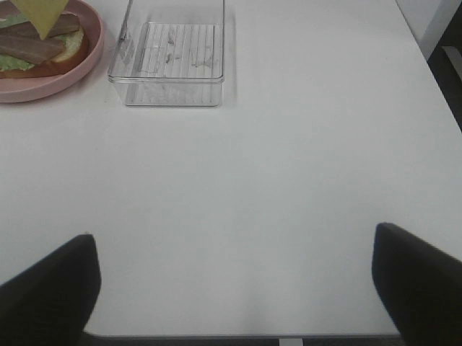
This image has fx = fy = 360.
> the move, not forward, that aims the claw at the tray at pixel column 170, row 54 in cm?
left 7.6 cm; up 3.0 cm
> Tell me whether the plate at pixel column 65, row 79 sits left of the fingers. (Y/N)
Y
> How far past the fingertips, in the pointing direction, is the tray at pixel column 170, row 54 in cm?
42.4 cm
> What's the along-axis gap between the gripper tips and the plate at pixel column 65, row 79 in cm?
35.1 cm
